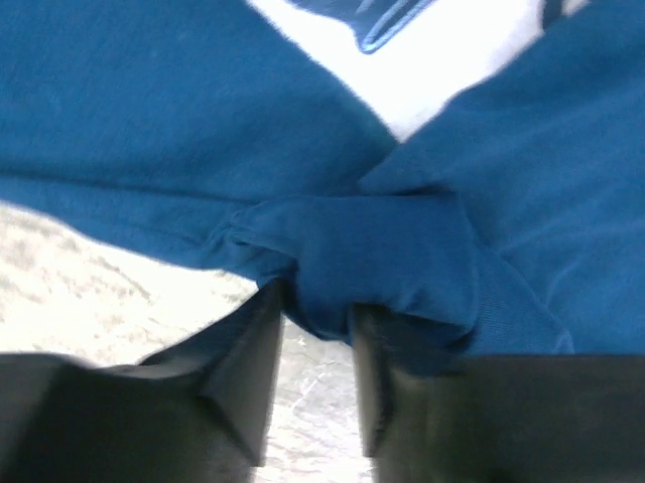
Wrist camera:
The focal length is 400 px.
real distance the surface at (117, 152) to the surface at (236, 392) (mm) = 91
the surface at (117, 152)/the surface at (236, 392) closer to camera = surface at (236, 392)
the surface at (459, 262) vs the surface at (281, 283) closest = surface at (459, 262)
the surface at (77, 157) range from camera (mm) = 126
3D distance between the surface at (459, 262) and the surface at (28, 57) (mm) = 141
